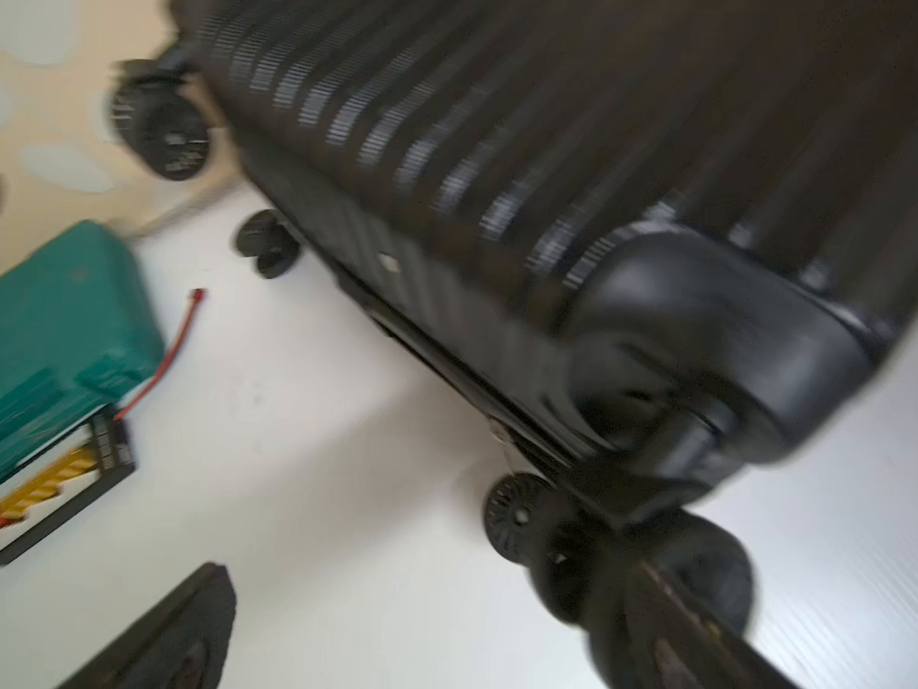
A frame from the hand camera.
What is the projected distance from the fingertips to the black caster wheel at <263, 241> along the approach direction? No need to be exact.
Answer:
The approach depth from the fingertips to the black caster wheel at <263, 241> is about 34 cm.
In the image from the wrist camera, what shift lines the gripper up on the black caster wheel at <263, 241>? No need to be exact.
Answer:
To aim the arm at the black caster wheel at <263, 241>, jog it 16 cm to the left and 0 cm up.
